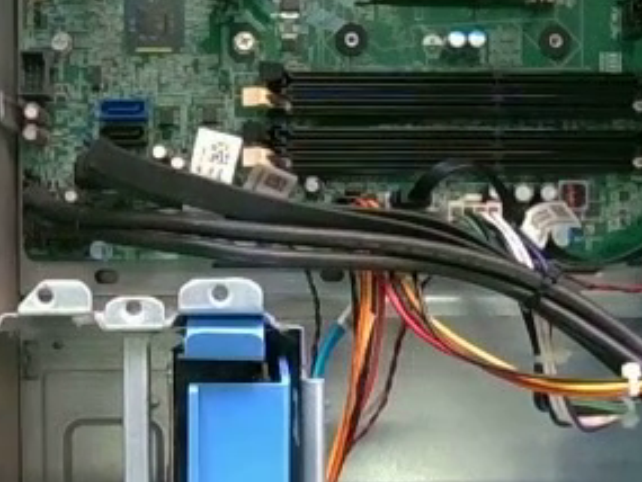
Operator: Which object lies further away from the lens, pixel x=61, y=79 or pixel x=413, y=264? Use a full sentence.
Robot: Out of pixel x=61, y=79 and pixel x=413, y=264, the one further from the camera is pixel x=61, y=79.
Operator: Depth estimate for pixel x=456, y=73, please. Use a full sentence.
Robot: The camera's distance to pixel x=456, y=73 comes out to 33.0 cm.
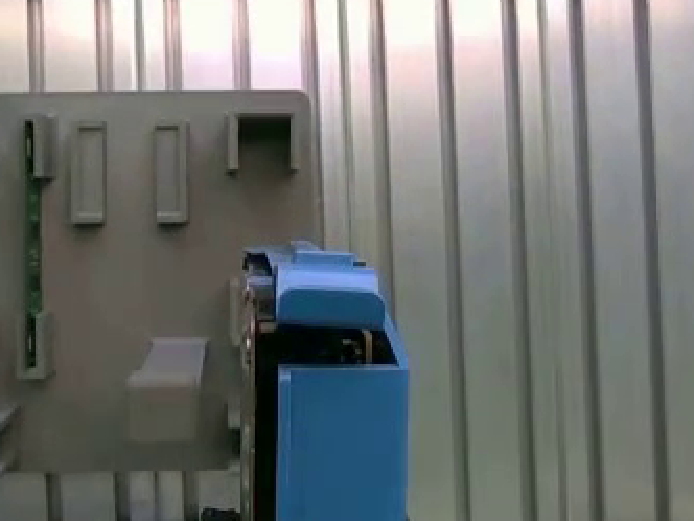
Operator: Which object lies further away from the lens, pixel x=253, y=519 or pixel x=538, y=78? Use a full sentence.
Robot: Out of pixel x=253, y=519 and pixel x=538, y=78, the one further from the camera is pixel x=538, y=78.
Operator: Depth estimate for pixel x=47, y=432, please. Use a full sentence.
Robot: The camera's distance to pixel x=47, y=432 comes out to 46.3 cm.
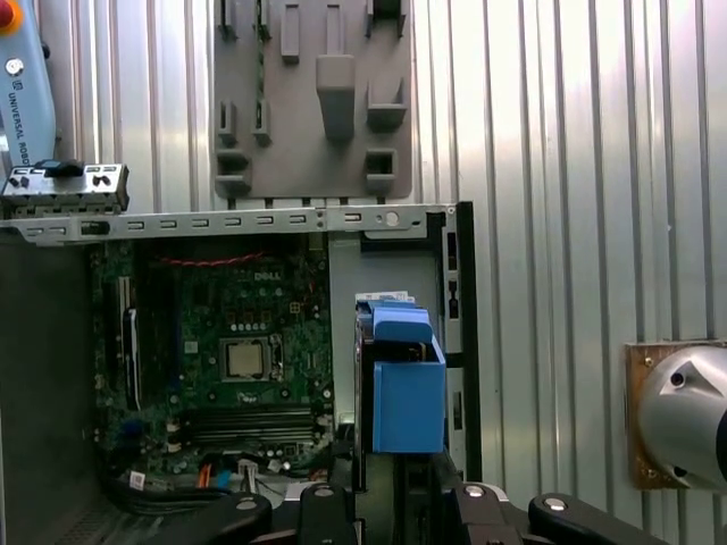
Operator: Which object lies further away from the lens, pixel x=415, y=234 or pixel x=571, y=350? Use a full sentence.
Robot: Out of pixel x=415, y=234 and pixel x=571, y=350, the one further from the camera is pixel x=571, y=350.
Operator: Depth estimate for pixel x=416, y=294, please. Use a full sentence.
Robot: The camera's distance to pixel x=416, y=294 comes out to 32.2 cm.
